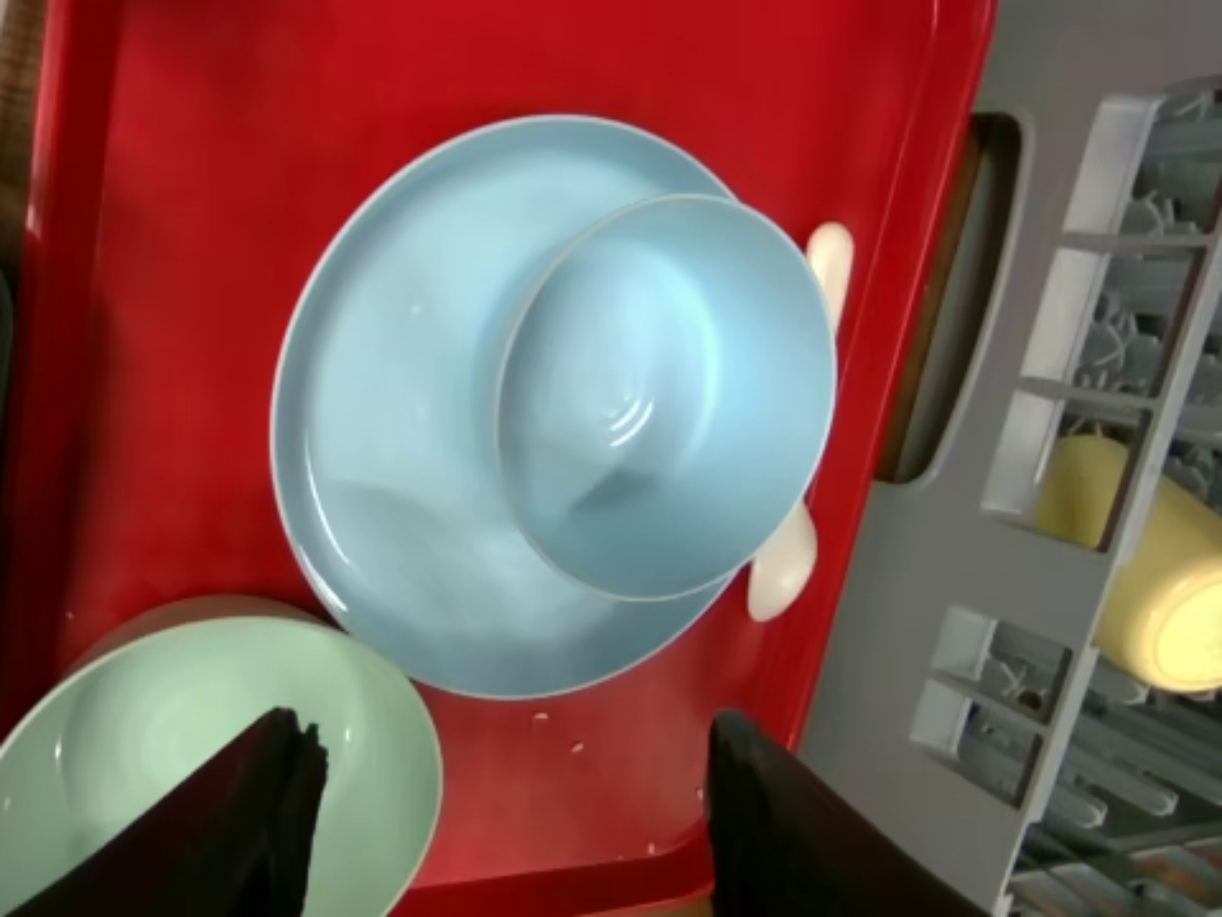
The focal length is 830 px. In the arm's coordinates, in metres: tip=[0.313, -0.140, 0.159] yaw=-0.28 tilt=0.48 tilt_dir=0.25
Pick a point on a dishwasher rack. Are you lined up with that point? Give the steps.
Dishwasher rack: pixel (1113, 329)
Going straight down, the gripper lands at: (287, 471)
Gap right in the picture ≈ 0.274 m
Gap up in the picture ≈ 0.038 m
Picture right, in the arm's axes = (cos(yaw), sin(yaw)) = (cos(-0.28), sin(-0.28)) = (0.961, -0.276)
Picture up, in the arm's axes = (-sin(yaw), cos(yaw)) = (0.276, 0.961)
Move = gap right · picture right + gap up · picture up = 0.274 · (0.961, -0.276) + 0.038 · (0.276, 0.961) = (0.274, -0.039) m
Goal = tip + move = (0.313, -0.140) + (0.274, -0.039) = (0.587, -0.179) m
Distance to move = √(0.274² + (-0.039)²) = 0.277 m
Lined up (within 0.02 m)? 0.277 ≥ 0.02, so no
